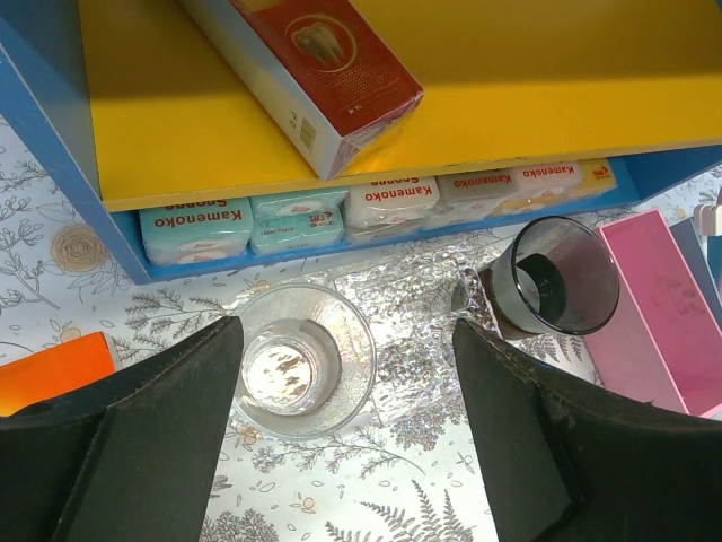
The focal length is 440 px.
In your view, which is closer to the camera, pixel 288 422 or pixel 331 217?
pixel 288 422

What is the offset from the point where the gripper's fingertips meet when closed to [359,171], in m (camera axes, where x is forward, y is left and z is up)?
(0.090, -0.005, 0.074)

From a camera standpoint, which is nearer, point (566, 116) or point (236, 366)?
point (236, 366)

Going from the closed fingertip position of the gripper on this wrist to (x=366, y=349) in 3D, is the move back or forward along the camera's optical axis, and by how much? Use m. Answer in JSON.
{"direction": "forward", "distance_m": 0.101}

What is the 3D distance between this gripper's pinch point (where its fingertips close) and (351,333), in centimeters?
11.3

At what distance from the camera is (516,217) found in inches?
16.53

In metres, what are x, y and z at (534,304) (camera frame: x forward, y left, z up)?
(0.362, -0.149, -0.024)

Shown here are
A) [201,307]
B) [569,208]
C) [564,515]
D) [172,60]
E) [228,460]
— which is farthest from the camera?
[569,208]

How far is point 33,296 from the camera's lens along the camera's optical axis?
31.0cm

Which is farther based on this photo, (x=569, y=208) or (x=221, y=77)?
(x=569, y=208)

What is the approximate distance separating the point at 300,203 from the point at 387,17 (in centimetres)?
13.1

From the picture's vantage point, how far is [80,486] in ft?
0.20

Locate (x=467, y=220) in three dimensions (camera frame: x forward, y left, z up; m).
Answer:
(0.394, -0.103, 0.048)

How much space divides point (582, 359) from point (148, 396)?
1.370 ft

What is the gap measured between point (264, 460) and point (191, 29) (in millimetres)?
279

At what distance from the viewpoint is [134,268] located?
0.957 ft

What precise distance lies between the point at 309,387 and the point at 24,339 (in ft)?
0.66

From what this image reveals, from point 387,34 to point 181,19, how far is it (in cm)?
12.0

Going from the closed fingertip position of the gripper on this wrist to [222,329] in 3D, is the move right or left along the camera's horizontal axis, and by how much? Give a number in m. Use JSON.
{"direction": "left", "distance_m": 0.037}

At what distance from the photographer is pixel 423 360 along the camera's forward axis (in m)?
0.36

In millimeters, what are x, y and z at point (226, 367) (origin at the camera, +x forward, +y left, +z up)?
(131, 37, -27)

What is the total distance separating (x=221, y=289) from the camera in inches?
13.57

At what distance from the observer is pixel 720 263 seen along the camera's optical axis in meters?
0.42

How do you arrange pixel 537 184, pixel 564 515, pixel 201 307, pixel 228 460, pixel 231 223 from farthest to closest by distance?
pixel 537 184, pixel 201 307, pixel 228 460, pixel 231 223, pixel 564 515

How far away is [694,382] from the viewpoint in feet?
1.29

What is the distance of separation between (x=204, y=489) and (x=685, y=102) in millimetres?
403

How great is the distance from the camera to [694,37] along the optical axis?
352 millimetres
